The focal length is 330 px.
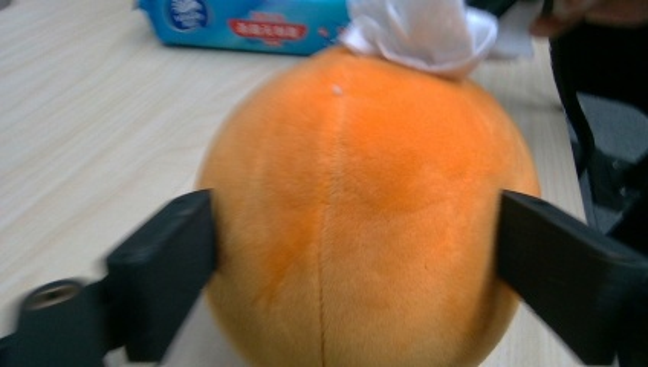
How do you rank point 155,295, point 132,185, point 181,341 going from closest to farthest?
point 155,295 → point 181,341 → point 132,185

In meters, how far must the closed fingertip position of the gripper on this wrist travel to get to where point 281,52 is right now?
0.214

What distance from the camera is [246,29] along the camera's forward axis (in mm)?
266

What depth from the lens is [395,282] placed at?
73 millimetres

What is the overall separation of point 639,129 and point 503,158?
184.9 centimetres

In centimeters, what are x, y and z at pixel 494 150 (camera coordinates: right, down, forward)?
(4.6, -0.9, 9.0)

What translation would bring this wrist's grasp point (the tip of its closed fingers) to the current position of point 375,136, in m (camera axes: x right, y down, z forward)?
(0.002, -0.018, -0.036)

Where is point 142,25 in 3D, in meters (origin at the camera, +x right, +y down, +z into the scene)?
(-0.166, -0.145, 0.302)

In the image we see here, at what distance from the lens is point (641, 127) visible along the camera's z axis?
1.405 m

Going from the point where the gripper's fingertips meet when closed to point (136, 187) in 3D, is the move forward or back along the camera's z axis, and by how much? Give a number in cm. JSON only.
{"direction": "forward", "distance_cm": 7.2}

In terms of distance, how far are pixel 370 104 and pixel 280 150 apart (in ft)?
0.081

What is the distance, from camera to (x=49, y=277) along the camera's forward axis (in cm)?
14.9

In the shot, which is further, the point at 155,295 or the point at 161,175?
the point at 161,175

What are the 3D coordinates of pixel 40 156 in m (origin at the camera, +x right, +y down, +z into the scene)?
(-0.166, -0.016, 0.193)

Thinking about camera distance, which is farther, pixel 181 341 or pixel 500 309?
pixel 181 341

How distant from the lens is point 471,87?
9.8 cm

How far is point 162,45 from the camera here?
0.929 ft

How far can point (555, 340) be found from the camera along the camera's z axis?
0.498ft

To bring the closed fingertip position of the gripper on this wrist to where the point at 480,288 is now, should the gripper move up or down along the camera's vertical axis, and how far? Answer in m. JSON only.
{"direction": "down", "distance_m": 0.018}

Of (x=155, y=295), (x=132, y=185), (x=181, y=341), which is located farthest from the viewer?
(x=132, y=185)

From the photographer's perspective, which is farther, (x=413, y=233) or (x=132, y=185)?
(x=132, y=185)

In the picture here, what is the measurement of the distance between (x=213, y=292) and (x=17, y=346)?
0.044 meters

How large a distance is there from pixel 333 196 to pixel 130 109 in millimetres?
210

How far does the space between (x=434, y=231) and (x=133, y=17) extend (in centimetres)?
35.3

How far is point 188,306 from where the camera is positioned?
7.3 centimetres

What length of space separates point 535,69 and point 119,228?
1.206 ft

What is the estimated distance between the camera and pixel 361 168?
0.076 meters
